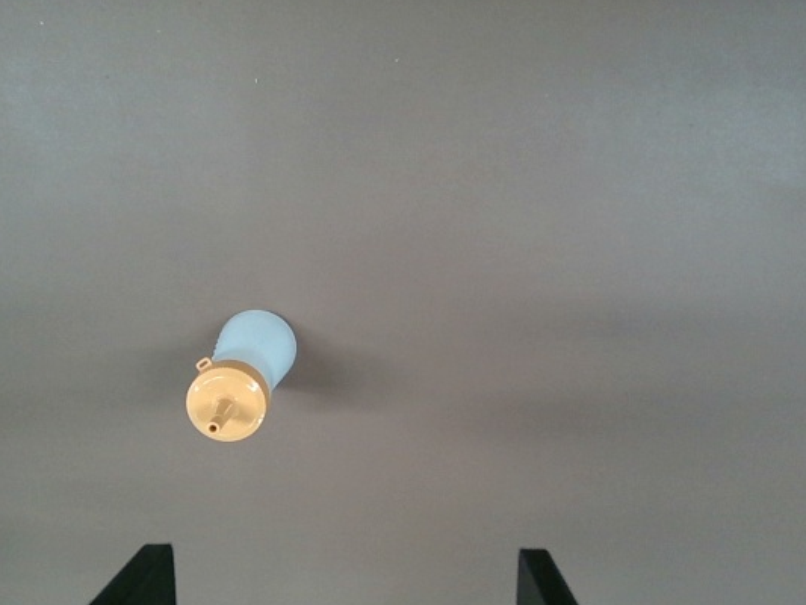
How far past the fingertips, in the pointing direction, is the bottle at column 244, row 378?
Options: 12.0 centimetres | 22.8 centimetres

22.8 centimetres

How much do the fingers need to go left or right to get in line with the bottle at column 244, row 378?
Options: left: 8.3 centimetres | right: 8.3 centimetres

left: 8.3 centimetres

